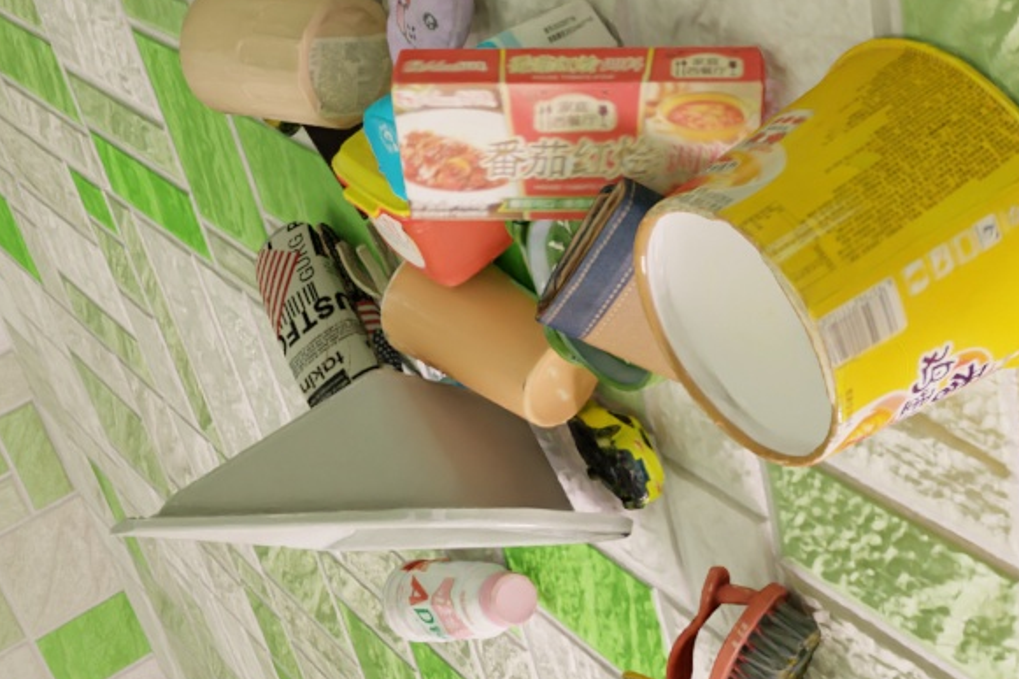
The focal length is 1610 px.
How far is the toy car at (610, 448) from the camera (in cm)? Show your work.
Edge pixels: (578, 412), (661, 494)
Actual span ≈ 6.7 cm
Apparent span = √((661 - 578)² + (494 - 412)²) = 117 px
Distance from the camera = focal length × actual span / apparent span = 1610 × 6.7 / 117 = 92.2 cm
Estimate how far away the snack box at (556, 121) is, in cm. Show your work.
Edge pixels: (395, 128), (761, 123)
Actual span ≈ 15.5 cm
Apparent span = √((761 - 395)² + (128 - 123)²) = 366 px
Distance from the camera = focal length × actual span / apparent span = 1610 × 15.5 / 366 = 68.2 cm
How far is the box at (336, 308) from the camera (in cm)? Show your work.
Edge pixels: (280, 226), (355, 381)
Actual span ≈ 12.3 cm
Apparent span = √((355 - 280)² + (381 - 226)²) = 172 px
Distance from the camera = focal length × actual span / apparent span = 1610 × 12.3 / 172 = 115.1 cm
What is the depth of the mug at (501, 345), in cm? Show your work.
Edge pixels: (389, 278), (594, 390)
Actual span ≈ 13.7 cm
Apparent span = √((594 - 389)² + (390 - 278)²) = 234 px
Distance from the camera = focal length × actual span / apparent span = 1610 × 13.7 / 234 = 94.3 cm
